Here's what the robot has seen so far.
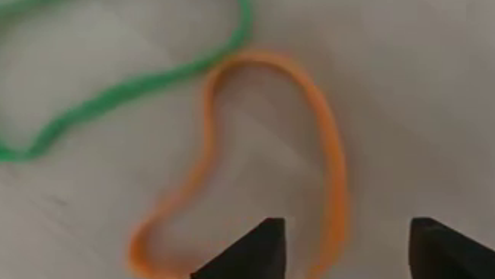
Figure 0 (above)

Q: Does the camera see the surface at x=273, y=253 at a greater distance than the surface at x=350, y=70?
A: No
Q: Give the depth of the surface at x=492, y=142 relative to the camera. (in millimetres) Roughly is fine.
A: 117 millimeters
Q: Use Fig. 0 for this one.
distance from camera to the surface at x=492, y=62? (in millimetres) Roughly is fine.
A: 114 millimeters
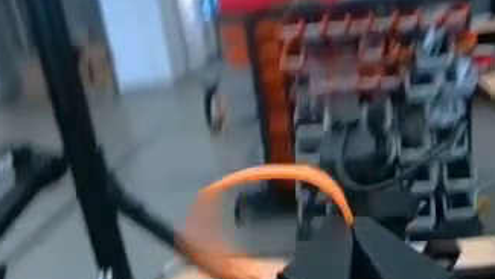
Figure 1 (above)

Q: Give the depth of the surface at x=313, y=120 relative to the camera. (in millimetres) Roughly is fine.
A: 2456 millimeters
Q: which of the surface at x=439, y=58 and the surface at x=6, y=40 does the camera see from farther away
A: The surface at x=6, y=40
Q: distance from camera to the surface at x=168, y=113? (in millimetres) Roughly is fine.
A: 5249 millimeters
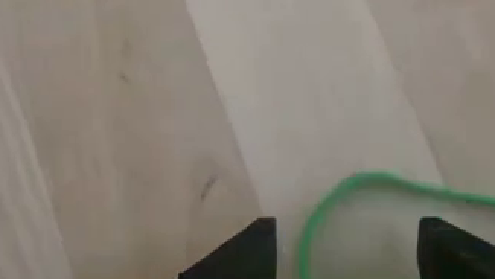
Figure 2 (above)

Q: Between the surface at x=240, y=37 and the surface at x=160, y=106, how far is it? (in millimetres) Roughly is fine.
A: 28 millimeters
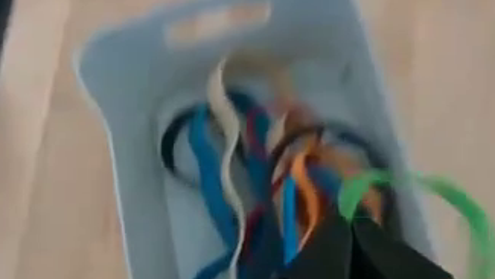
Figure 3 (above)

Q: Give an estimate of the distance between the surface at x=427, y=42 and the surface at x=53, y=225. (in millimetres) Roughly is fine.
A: 257 millimeters
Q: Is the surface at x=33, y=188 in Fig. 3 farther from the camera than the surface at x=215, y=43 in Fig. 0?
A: Yes
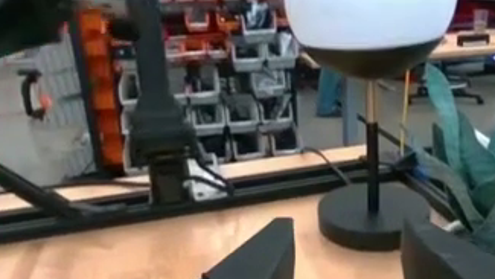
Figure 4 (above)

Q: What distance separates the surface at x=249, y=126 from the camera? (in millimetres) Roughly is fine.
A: 2429 millimeters
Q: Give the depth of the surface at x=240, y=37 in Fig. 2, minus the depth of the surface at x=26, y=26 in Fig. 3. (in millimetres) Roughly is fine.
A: -231 millimeters
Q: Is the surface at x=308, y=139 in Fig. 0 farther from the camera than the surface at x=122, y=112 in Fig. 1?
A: No
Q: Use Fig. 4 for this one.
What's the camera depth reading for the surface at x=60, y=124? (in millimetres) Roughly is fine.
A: 3031 millimeters
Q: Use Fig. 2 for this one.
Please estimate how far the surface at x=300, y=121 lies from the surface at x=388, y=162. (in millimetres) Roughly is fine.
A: 25 millimeters
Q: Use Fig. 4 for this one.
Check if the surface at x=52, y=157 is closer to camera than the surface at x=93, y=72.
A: No
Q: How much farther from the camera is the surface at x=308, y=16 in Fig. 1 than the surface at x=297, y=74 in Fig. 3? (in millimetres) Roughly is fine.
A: 2012 millimeters
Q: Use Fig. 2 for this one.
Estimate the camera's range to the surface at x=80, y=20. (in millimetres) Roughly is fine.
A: 136 millimeters
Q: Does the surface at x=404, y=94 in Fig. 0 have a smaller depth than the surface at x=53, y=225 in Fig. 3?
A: Yes
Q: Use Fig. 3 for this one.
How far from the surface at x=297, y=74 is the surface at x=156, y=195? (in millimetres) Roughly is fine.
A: 110 millimeters
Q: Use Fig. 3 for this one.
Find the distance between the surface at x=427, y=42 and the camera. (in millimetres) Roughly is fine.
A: 297 millimeters
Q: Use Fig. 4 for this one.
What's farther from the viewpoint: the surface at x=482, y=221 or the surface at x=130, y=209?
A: The surface at x=130, y=209
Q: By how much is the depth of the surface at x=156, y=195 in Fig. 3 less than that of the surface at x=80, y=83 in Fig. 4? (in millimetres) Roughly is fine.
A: 2313 millimeters
